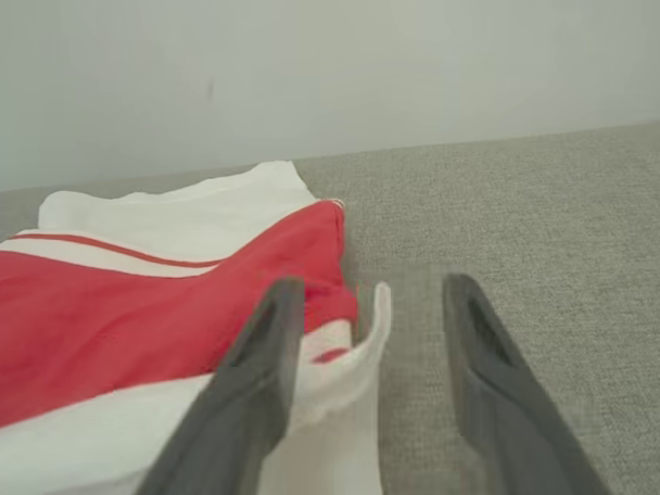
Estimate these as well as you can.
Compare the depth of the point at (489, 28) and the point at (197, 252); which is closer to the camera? the point at (197, 252)
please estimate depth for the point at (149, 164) 49 cm
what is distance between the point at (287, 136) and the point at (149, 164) 13 cm
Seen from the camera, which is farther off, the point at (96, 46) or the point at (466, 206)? the point at (96, 46)
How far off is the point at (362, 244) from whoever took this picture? 22 cm
